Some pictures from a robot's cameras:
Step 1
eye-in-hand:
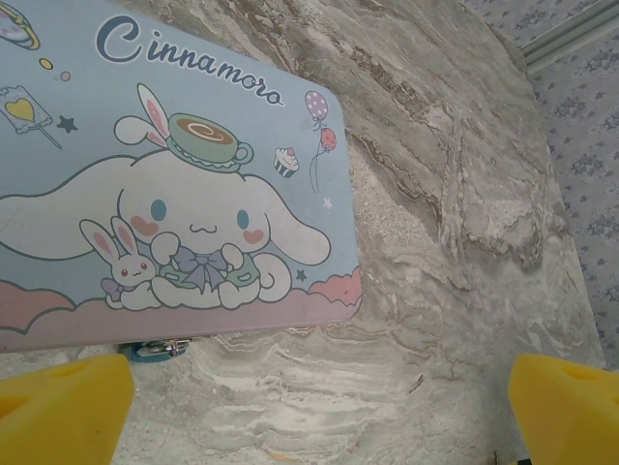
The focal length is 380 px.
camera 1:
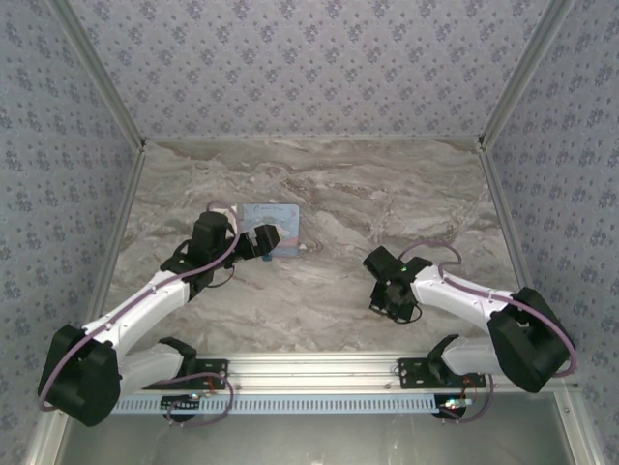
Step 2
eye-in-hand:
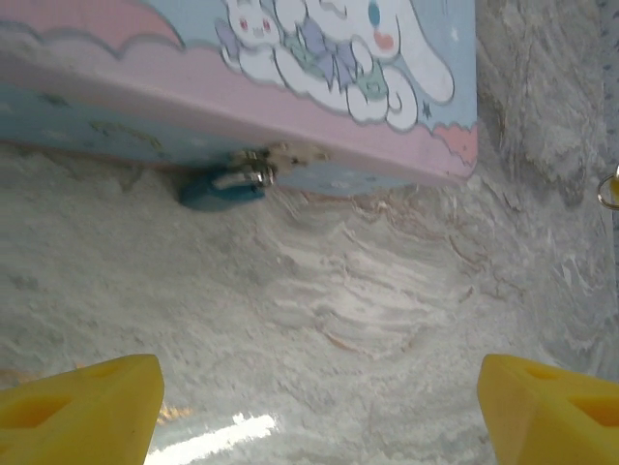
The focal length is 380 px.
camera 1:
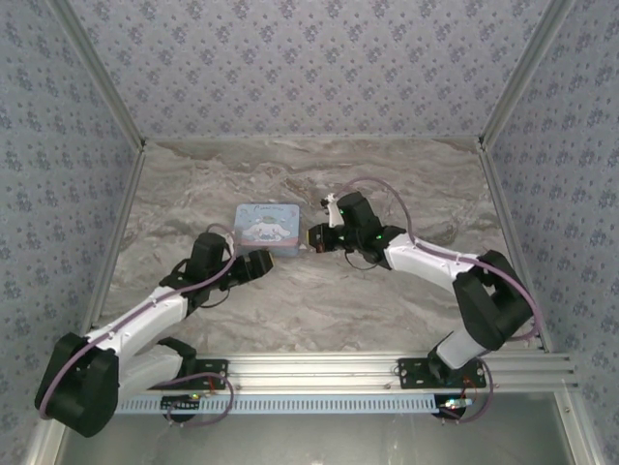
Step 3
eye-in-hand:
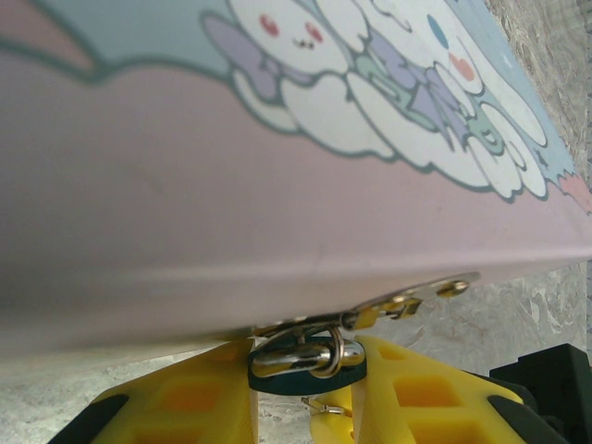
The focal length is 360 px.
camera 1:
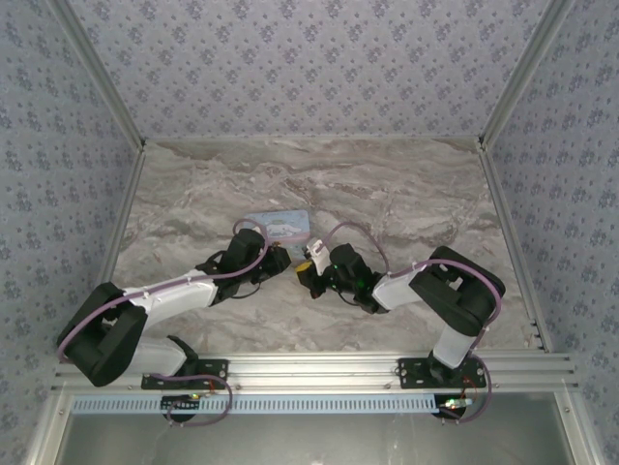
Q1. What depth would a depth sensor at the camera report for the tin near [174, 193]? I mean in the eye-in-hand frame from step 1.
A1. Approximately 14.5 cm

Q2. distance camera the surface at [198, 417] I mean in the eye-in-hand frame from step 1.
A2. Approximately 20.2 cm

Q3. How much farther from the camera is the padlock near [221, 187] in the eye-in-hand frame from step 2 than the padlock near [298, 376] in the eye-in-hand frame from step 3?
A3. 5.8 cm

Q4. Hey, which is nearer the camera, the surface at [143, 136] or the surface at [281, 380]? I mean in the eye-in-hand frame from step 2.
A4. The surface at [143, 136]

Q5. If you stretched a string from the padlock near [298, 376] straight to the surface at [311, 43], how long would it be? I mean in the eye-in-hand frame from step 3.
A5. Approximately 6.1 cm

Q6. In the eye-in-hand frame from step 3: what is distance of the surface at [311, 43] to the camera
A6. Approximately 5.1 cm

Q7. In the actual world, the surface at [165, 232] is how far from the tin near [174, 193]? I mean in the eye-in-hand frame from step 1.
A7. Approximately 1.6 cm

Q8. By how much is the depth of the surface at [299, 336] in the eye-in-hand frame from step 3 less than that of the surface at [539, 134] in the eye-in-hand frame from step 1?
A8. 58.7 cm

